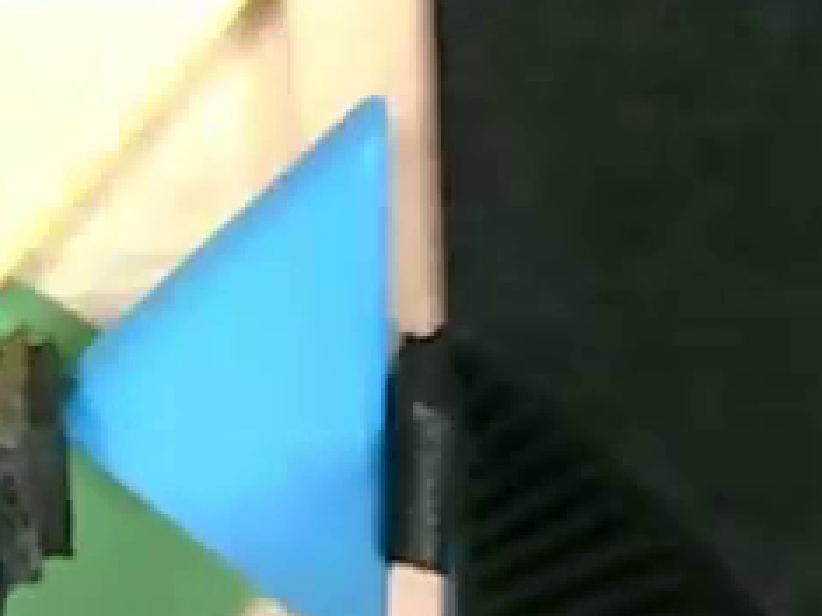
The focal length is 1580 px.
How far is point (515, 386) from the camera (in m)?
0.122
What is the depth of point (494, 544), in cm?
10.4
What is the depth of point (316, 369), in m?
0.129
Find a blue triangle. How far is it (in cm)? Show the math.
Position in the image: (225, 400)
Endpoints: (79, 378), (386, 385)
Span in pixels = √((386 − 79)² + (385 − 378)²) = 307 px
Actual span ≈ 2.6 cm
Distance from the camera = focal length × actual span ÷ span in pixels = 1580 × 2.6 ÷ 307 = 13.4 cm
